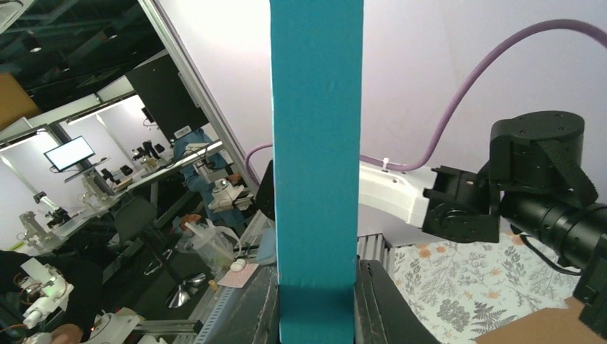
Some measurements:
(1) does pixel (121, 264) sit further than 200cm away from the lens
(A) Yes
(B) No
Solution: A
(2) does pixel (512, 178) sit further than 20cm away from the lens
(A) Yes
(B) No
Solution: A
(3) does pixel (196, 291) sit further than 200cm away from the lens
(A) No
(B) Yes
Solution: B
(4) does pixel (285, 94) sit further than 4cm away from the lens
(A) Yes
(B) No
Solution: A
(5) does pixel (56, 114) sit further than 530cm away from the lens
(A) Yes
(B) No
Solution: B
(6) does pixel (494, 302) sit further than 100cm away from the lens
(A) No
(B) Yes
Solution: A
